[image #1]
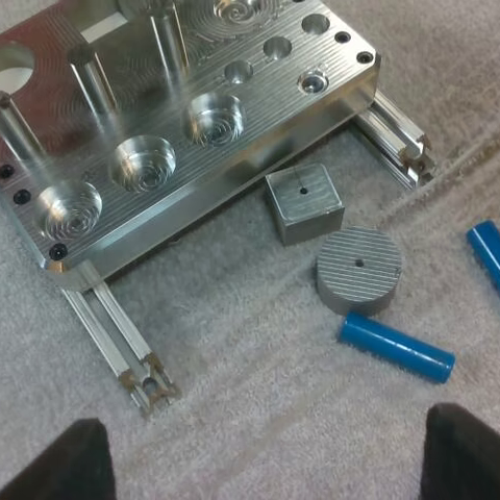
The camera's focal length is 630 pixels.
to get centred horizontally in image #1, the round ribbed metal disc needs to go left.
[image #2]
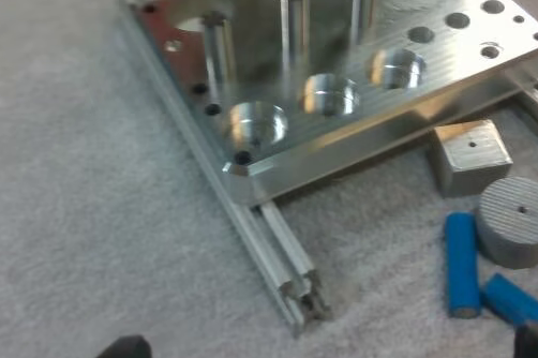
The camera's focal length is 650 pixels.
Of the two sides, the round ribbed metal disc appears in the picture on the right.
